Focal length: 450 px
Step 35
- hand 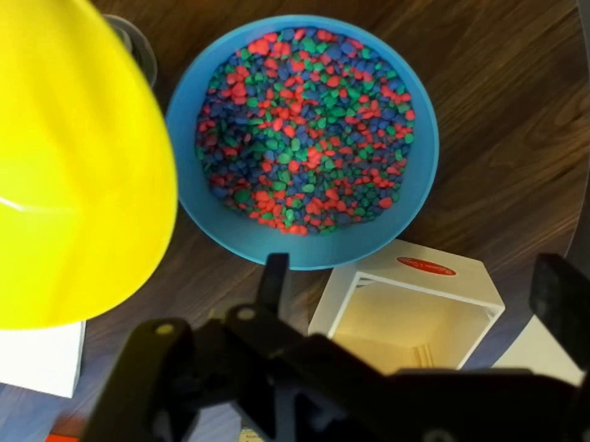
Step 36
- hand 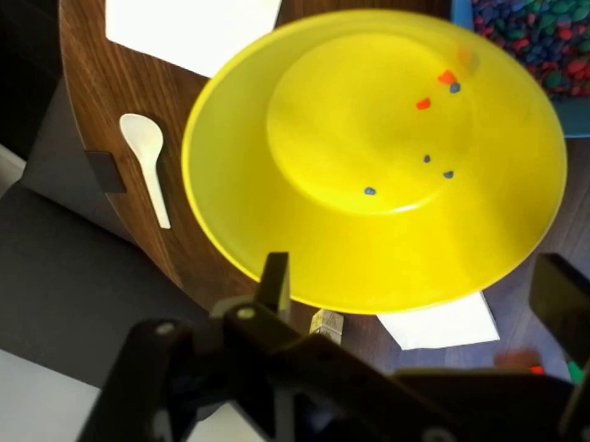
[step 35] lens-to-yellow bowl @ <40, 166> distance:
25 centimetres
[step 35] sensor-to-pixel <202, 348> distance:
11 centimetres
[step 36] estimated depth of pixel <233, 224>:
25 centimetres
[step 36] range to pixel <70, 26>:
37 centimetres
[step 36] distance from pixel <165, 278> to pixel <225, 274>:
110 centimetres
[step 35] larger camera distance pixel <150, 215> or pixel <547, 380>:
pixel <150, 215>
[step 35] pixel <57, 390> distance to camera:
51 centimetres
